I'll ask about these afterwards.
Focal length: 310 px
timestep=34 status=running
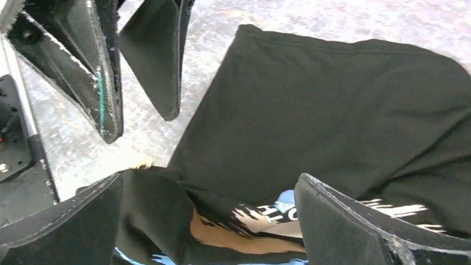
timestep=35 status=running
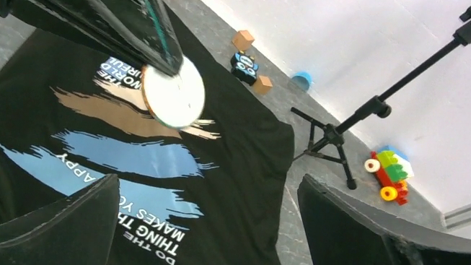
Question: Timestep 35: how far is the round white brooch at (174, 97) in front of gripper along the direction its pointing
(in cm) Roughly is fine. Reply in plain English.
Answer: About 4 centimeters along the axis.

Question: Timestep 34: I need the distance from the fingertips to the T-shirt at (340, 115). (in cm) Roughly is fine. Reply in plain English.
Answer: 25 centimeters from the fingertips.

